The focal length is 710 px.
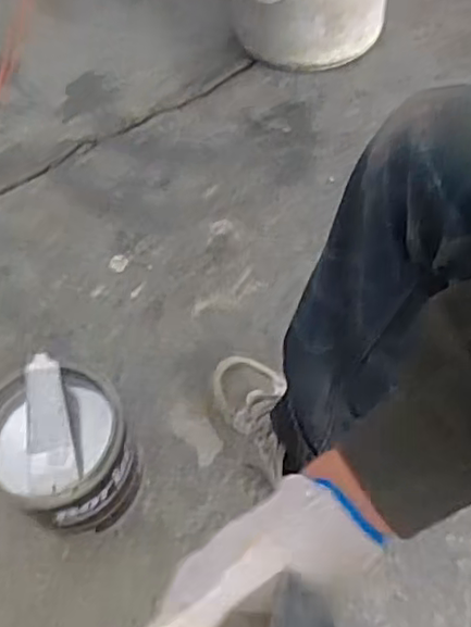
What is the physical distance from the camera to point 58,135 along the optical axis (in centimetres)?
117.1

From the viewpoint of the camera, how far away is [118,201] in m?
1.071

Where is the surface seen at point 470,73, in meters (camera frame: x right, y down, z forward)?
(0.400, -0.411, 1.196)

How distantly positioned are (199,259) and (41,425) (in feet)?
1.272

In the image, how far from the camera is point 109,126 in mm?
1191

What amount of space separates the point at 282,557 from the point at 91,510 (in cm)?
41.3

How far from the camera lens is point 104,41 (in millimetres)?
1325

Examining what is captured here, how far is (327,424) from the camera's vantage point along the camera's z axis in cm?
66.0

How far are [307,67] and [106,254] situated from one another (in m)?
0.496

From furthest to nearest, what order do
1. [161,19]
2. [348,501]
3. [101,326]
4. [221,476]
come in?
[161,19], [101,326], [221,476], [348,501]

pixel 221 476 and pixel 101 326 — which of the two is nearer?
pixel 221 476

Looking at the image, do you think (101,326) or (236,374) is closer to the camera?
(236,374)

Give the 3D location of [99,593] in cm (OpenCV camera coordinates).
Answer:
(-15.4, 31.5, 81.4)

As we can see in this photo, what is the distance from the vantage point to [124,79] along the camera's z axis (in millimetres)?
1226

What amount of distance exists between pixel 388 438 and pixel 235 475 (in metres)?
0.489

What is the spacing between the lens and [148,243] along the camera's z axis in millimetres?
1035

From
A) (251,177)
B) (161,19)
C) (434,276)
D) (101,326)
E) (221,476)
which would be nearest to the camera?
(434,276)

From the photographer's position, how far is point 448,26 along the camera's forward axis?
4.138 feet

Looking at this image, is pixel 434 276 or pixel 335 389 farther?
pixel 335 389

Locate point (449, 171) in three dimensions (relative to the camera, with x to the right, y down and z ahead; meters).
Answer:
(0.145, -0.097, 0.479)

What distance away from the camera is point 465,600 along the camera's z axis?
757mm

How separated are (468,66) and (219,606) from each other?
1.102 meters

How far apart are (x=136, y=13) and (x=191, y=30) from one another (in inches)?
4.56
